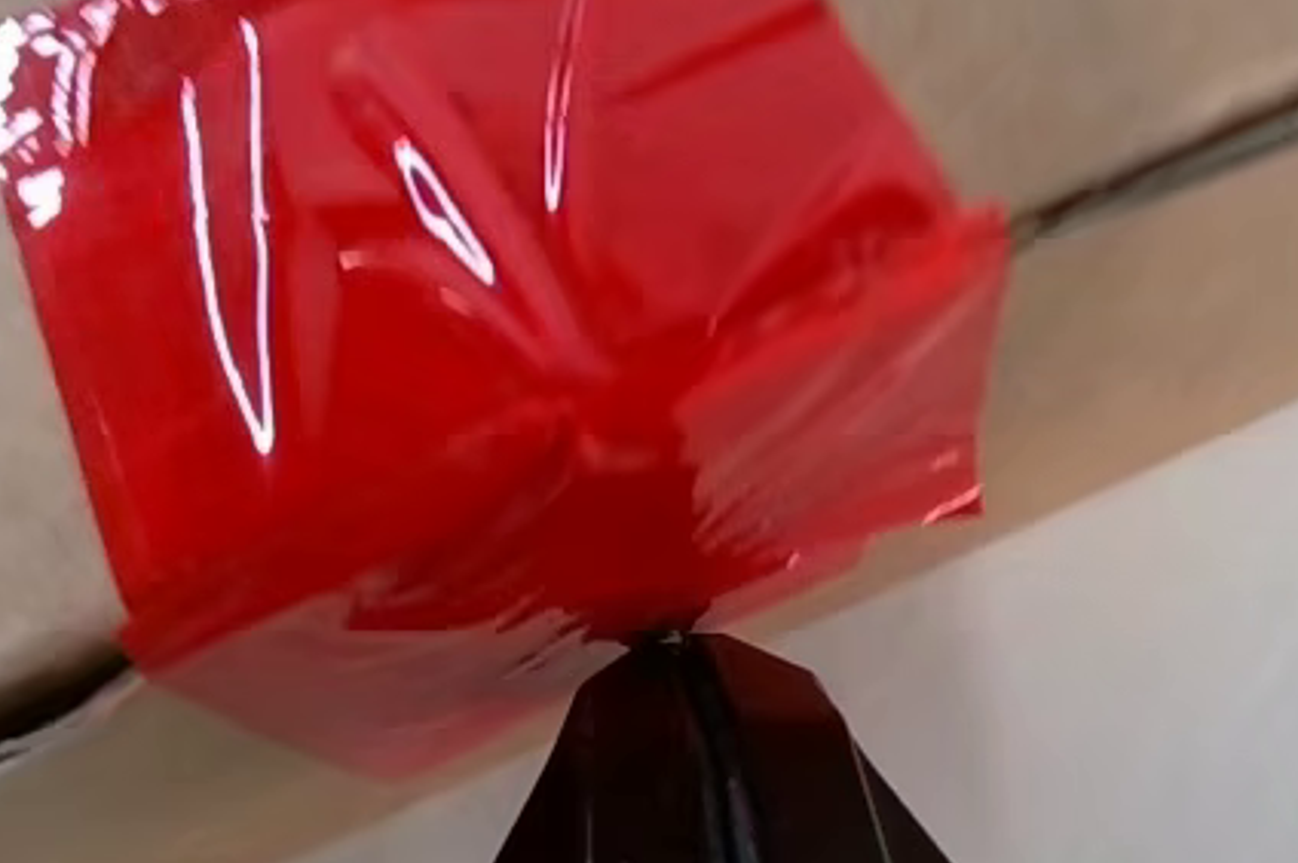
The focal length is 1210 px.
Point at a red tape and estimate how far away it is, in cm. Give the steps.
Pixel: (515, 304)
Opposite edges: (76, 448), (904, 119)
Size in pixels = √((904 - 76)² + (448 - 119)²) = 891 px
Physical size ≈ 4.5 cm
Depth = focal length · physical size / size in pixels = 1210 · 4.5 / 891 = 6.1 cm
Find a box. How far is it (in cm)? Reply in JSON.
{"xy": [1265, 90], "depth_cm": 6.1}
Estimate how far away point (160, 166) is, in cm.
6.0
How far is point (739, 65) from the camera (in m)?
0.060
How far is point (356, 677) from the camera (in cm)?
7.6
